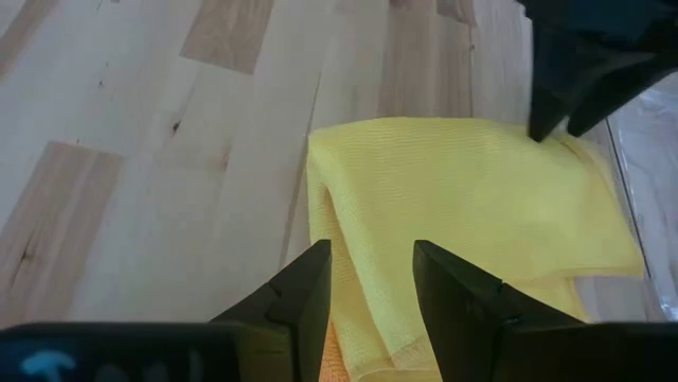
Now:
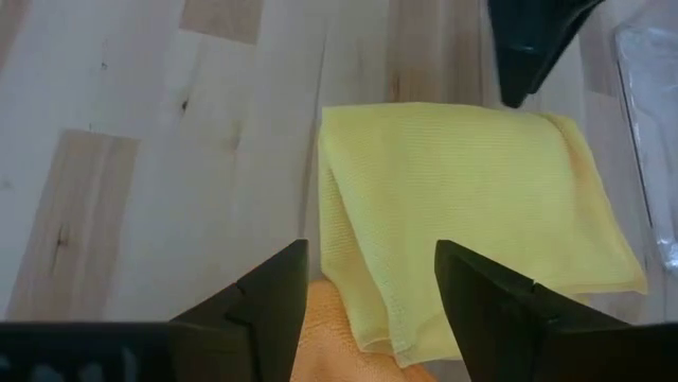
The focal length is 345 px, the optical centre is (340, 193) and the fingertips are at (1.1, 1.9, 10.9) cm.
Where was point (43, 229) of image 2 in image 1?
[10, 242]
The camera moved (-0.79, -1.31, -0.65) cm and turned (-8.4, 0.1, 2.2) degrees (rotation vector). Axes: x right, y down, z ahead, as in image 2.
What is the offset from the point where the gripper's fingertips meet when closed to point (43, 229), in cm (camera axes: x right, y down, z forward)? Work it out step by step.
Same point in image 1: (10, 242)
Lens distortion: small
Corrected for the turn = (10, 242) rotated by (8.4, -0.1, -2.2) degrees = (14, 204)
Parallax in x = 14 - 43 = -29 px
Pixels from centre = 14 - 340 = -326 px
Depth = (focal length * move right - pixels from centre * move ahead) / parallax = (345 * (-0.79) - (-326) * (-0.65)) / (-29) = (-272.55 - 211.9) / (-29) = -484.45 / (-29) = 16.7 cm
Right of the camera: about -14.6 cm
Down from the camera: about 1.8 cm
Offset = (right, down, depth) - fingertips = (-14.6, 1.8, 16.7) - (1.1, 1.9, 10.9) = (-15.7, -0.1, 5.8) cm
Is that point where the fingertips would close? no
